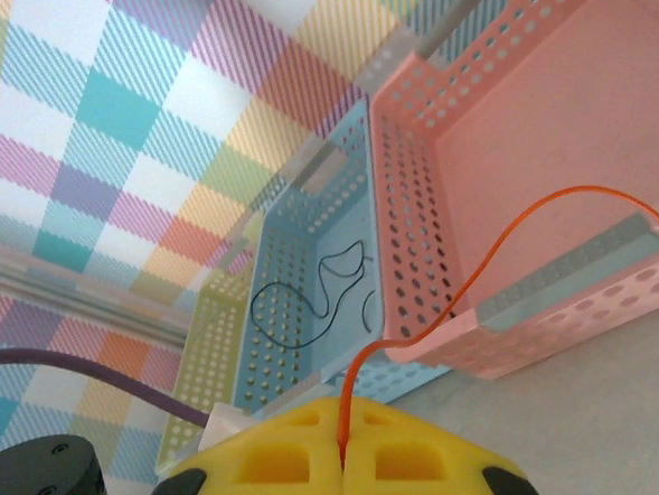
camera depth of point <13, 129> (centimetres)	60.1
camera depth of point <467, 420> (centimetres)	28.5
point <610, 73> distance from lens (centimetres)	30.4
